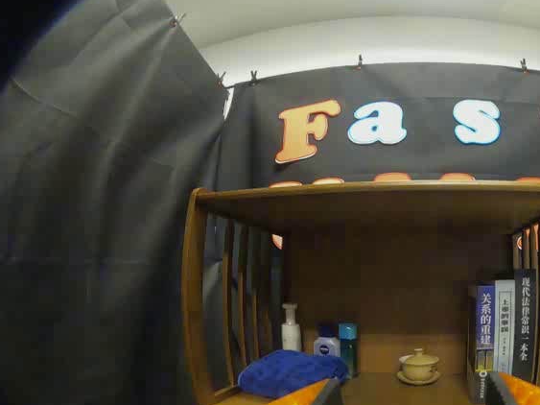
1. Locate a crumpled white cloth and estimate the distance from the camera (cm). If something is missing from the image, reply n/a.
n/a
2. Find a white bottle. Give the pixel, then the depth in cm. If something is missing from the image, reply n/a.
(291, 327), 70.1 cm
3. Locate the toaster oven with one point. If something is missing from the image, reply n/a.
n/a
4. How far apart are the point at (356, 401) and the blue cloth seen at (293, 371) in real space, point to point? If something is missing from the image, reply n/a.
13.4 cm.
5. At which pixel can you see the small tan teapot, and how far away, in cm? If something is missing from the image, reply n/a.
(417, 365), 49.1 cm
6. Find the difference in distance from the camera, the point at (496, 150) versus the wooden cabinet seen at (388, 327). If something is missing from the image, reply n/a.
28.7 cm.
